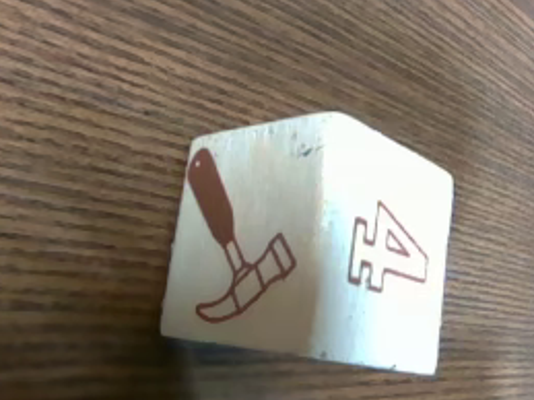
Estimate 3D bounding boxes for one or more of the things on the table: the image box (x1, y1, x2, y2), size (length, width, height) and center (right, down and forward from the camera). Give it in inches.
- white wooden block: [161, 113, 454, 375], [1.2, 1.1, 1.2], [0.2, 0.3, 3.9] in

